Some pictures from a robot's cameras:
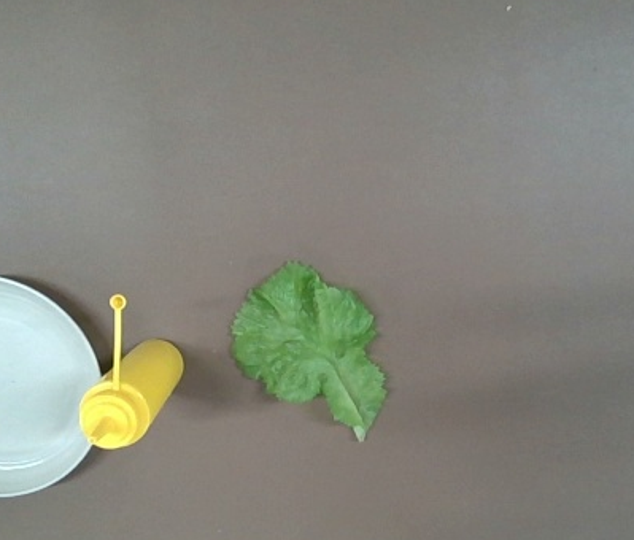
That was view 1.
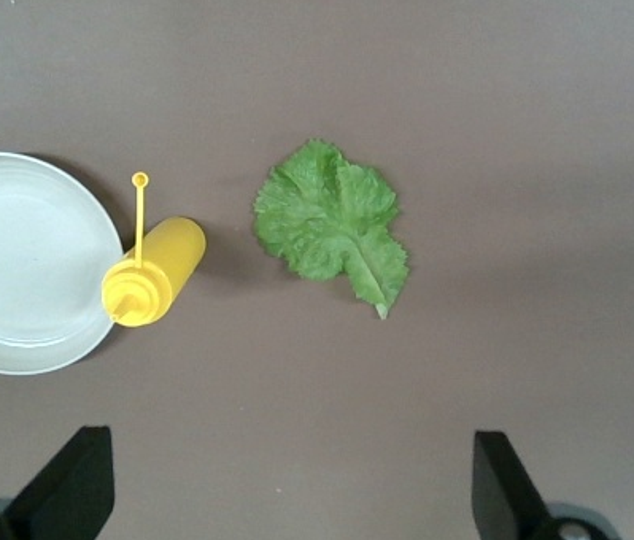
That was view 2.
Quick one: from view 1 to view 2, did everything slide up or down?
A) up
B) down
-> A
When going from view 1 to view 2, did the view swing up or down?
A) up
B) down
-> B
